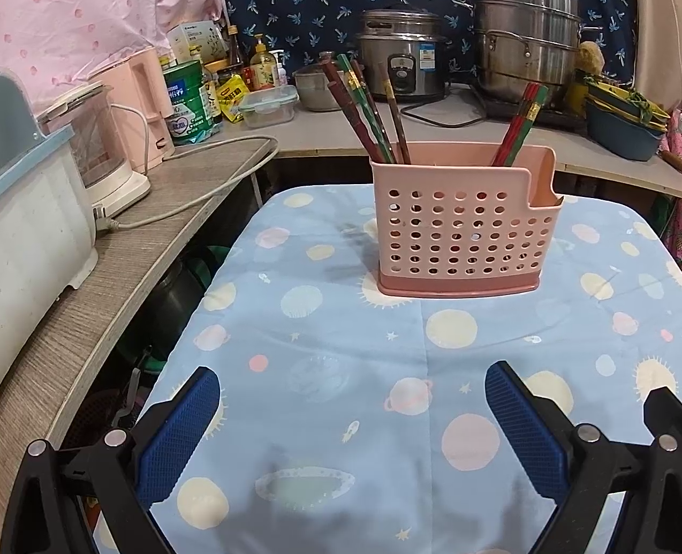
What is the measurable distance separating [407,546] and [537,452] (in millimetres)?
173

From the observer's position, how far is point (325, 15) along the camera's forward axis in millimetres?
843

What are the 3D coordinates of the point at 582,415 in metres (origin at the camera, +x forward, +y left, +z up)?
(0.209, -0.208, -0.122)

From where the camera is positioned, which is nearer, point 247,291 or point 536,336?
point 536,336

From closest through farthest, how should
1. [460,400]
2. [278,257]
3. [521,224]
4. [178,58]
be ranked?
[460,400]
[521,224]
[278,257]
[178,58]

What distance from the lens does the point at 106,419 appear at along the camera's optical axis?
456mm

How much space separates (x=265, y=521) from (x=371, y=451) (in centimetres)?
10.0

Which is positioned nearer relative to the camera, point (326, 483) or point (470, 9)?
point (326, 483)

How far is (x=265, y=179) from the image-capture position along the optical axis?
71.6 cm

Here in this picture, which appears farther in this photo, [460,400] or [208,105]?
[208,105]

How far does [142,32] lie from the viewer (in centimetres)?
57.0

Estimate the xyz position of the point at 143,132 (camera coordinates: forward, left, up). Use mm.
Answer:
(517, 390, 280)

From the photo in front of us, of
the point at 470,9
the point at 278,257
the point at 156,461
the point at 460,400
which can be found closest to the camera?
the point at 156,461

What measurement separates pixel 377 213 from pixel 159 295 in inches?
16.21

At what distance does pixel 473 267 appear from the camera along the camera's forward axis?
307mm

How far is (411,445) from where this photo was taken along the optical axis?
0.226 m

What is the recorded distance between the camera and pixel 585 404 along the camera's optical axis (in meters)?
0.215

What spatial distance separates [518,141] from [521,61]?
1.679ft

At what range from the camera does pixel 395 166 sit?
9.84 inches

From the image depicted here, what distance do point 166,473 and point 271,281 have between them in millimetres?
318

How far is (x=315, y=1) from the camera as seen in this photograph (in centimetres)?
80.5

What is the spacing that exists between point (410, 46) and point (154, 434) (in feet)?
2.834

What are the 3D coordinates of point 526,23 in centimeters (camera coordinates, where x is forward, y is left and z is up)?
(46.9, -40.0, 54.9)
